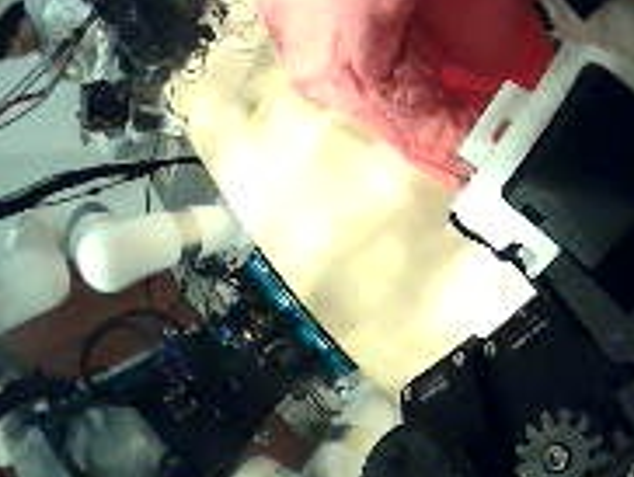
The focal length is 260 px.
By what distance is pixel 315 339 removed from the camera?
1.753 ft

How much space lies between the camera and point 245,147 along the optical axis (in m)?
0.46

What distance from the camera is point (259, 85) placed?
412 millimetres

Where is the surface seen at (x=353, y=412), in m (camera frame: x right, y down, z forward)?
(0.048, 0.298, 0.406)

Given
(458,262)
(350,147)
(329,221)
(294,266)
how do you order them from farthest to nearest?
(294,266) → (329,221) → (350,147) → (458,262)

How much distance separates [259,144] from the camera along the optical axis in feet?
1.44

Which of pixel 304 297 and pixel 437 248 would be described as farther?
pixel 304 297

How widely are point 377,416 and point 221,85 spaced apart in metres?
0.67

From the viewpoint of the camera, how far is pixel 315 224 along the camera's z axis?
0.41 metres

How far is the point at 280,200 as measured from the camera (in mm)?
439

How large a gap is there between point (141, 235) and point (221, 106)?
280 millimetres

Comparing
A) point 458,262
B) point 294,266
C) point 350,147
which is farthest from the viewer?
point 294,266

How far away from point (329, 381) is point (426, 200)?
442 mm

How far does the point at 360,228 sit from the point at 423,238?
9.1 cm

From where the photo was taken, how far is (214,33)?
25.9 cm

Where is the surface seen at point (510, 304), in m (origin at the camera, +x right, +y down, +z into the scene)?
(0.247, 0.097, 0.282)

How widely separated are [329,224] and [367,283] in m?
0.11

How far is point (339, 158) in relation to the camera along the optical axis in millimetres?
365

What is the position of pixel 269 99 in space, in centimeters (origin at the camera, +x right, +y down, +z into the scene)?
(-8.7, -22.8, 40.6)

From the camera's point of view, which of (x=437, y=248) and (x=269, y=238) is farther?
(x=269, y=238)

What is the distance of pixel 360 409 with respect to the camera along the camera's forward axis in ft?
1.34

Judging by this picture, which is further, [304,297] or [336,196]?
[304,297]

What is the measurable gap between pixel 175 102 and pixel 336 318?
1.970 feet
